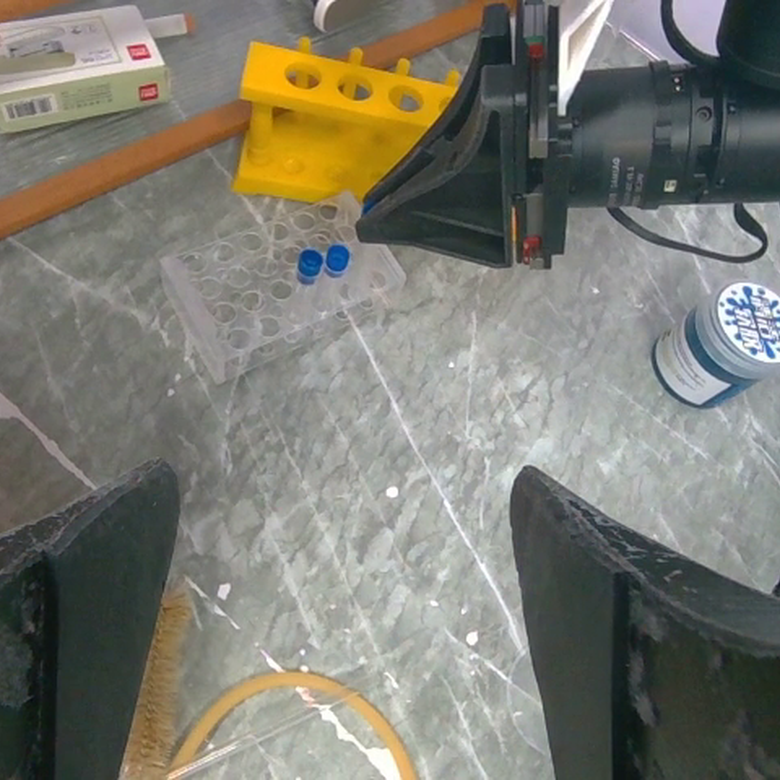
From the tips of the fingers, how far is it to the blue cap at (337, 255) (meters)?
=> 0.248
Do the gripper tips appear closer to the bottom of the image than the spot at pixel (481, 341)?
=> yes
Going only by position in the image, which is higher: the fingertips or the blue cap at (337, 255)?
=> the blue cap at (337, 255)
